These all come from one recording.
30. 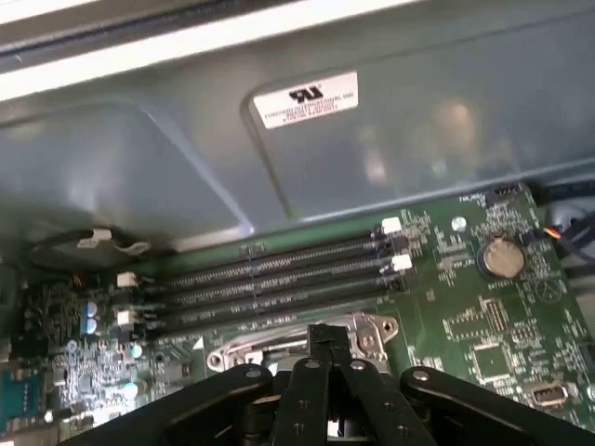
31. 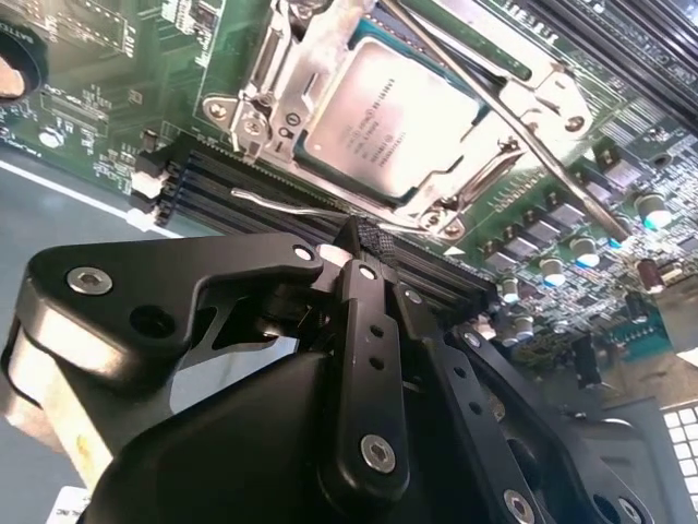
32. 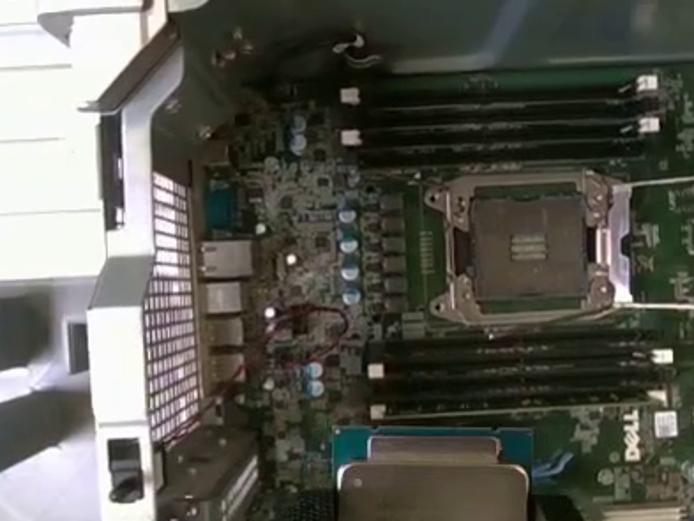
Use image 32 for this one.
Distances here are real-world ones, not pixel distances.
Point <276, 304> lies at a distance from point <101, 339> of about 0.152 meters.
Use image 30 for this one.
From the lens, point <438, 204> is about 0.208 meters away.
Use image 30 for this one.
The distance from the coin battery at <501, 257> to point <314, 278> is 0.099 meters.
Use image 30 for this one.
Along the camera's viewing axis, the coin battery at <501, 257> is 0.190 meters out.
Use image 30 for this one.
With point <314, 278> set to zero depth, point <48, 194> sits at -0.065 meters.
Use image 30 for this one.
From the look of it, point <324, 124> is 0.121 meters from the camera.
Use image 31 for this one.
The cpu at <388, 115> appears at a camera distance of 0.123 meters.
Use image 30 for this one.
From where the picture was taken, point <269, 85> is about 0.099 meters away.
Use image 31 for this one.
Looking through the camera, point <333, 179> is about 0.148 meters away.
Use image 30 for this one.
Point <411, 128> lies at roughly 0.134 meters from the camera.
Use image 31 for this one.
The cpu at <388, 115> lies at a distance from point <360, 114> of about 0.008 meters.
